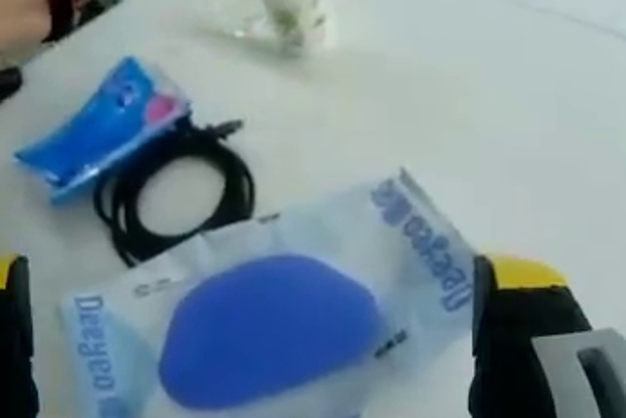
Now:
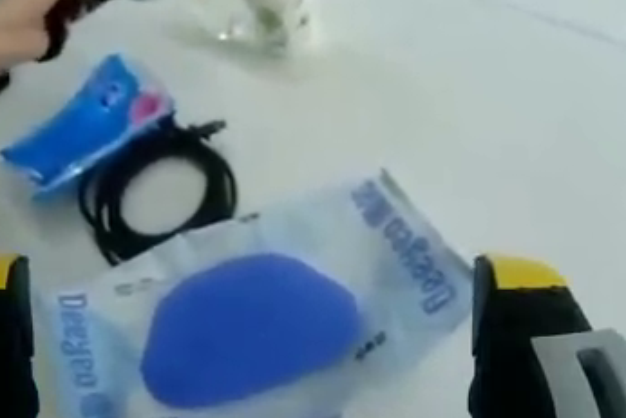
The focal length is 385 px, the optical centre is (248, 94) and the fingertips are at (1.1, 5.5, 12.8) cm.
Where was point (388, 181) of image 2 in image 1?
[407, 180]
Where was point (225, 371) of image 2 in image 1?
[244, 372]
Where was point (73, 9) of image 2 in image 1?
out of view
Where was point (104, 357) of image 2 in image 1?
[121, 359]
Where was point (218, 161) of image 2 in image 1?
[235, 162]
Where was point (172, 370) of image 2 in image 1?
[190, 371]
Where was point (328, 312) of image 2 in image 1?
[348, 311]
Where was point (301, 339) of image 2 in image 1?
[320, 338]
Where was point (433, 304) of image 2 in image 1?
[453, 302]
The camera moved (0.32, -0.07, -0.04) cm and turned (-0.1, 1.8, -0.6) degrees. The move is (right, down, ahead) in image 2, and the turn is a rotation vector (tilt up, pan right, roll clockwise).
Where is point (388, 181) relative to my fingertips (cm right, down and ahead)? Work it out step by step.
In image 1: (407, 180)
Lens distortion: too large to triangulate
Estimated depth ≈ 20.0 cm
Right of the camera ≈ 7.8 cm
Down from the camera ≈ 4.9 cm
From the fingertips = (right, down, depth) − fingertips = (7.8, 4.9, 20.0) − (1.1, 5.5, 12.8) = (6.7, -0.6, 7.2) cm
Between the fingers? no
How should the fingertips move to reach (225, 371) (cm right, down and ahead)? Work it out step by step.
In image 1: (244, 372)
Lens distortion: too large to triangulate
Estimated depth ≈ 14.5 cm
Right of the camera ≈ -1.1 cm
Down from the camera ≈ 12.9 cm
From the fingertips = (right, down, depth) − fingertips = (-1.1, 12.9, 14.5) − (1.1, 5.5, 12.8) = (-2.2, 7.4, 1.7) cm
Between the fingers? no
